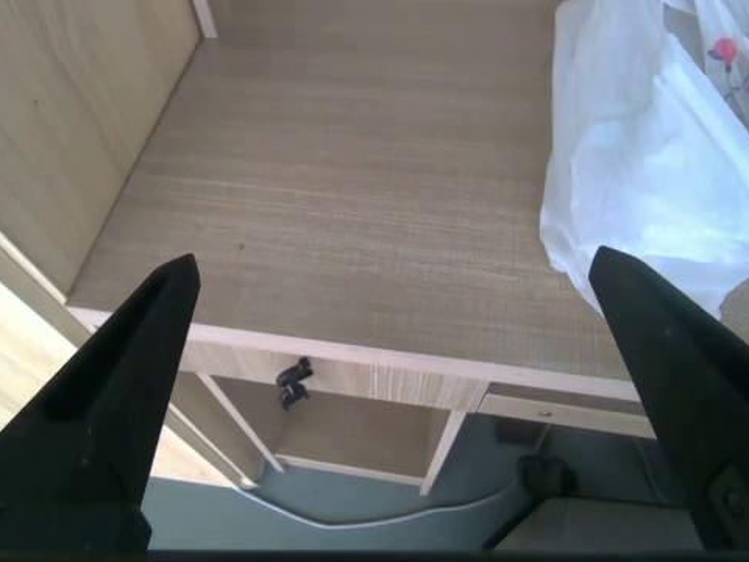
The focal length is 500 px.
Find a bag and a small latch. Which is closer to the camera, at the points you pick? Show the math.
Bag: at (696, 170), depth ~ 25.6 cm
Small latch: at (287, 381), depth ~ 39.6 cm
Depths: 25.6 < 39.6
Closer: bag
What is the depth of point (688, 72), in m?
0.261
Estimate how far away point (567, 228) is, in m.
0.333
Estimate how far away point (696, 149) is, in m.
0.256
